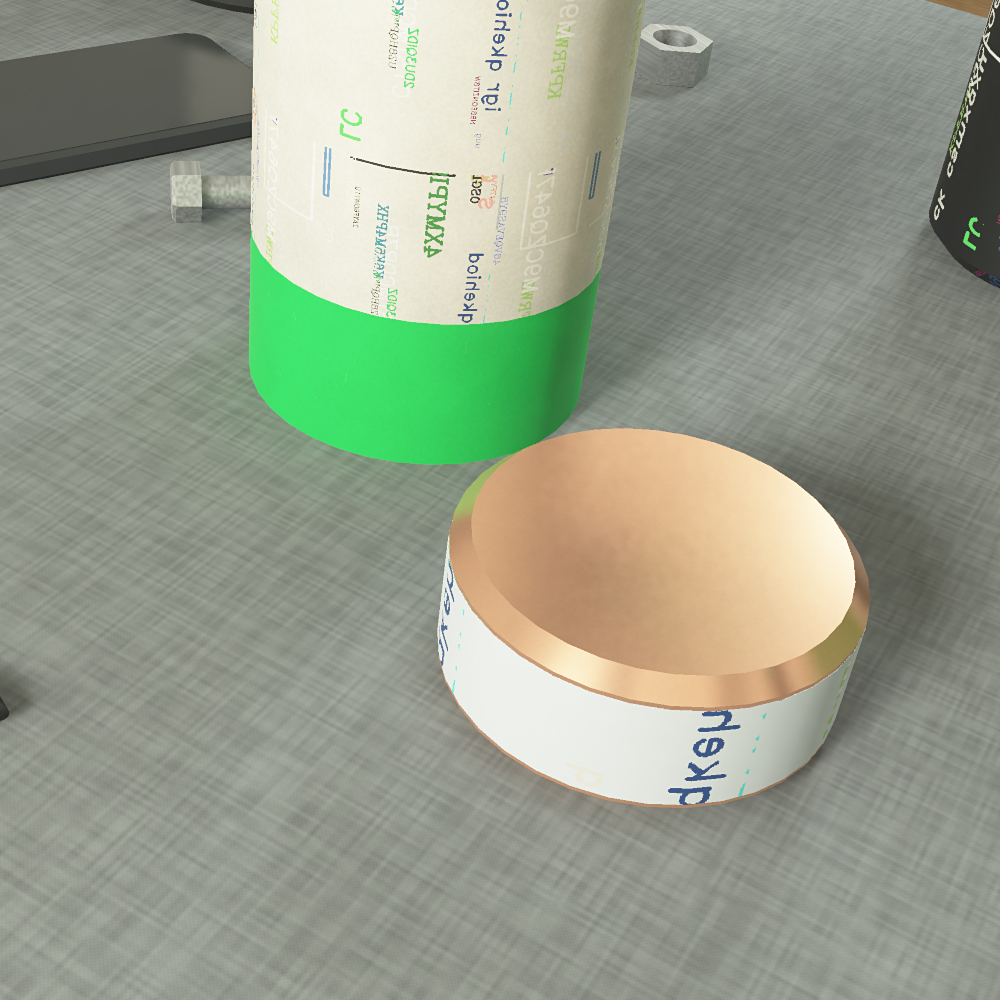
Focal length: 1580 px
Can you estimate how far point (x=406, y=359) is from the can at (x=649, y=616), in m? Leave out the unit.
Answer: 0.102
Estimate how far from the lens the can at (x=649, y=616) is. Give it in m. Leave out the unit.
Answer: 0.297
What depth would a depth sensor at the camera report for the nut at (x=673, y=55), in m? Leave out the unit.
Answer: 0.583
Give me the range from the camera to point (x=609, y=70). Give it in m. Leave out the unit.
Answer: 0.343
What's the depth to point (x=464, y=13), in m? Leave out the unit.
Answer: 0.317
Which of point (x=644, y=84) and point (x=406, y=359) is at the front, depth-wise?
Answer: point (x=406, y=359)
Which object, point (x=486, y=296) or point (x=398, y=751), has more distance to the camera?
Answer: point (x=486, y=296)
